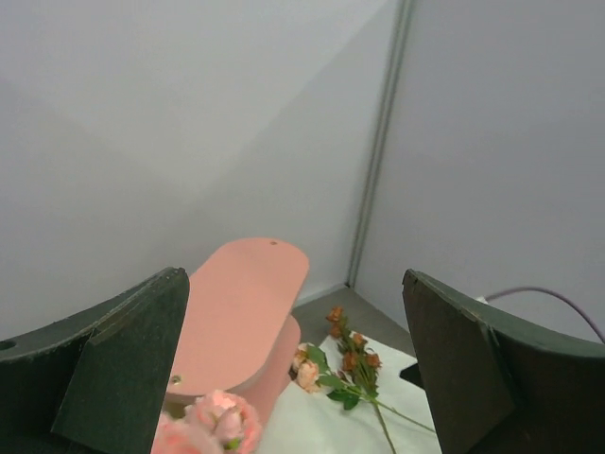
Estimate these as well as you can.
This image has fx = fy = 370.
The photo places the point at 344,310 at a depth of 115.9 cm.
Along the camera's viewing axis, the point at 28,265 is 66.7 cm out.
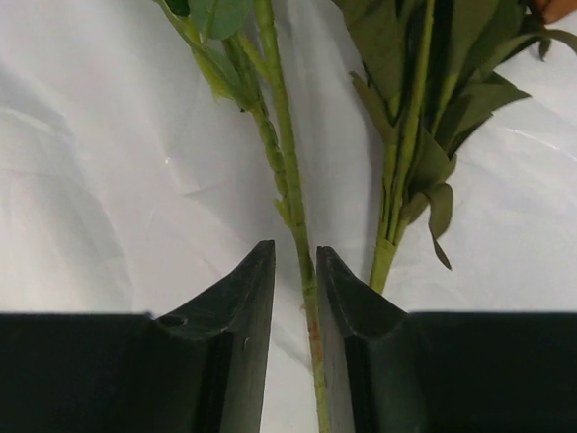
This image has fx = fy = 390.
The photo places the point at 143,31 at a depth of 14.0 cm.
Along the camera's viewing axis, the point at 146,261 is 17.7 cm out.
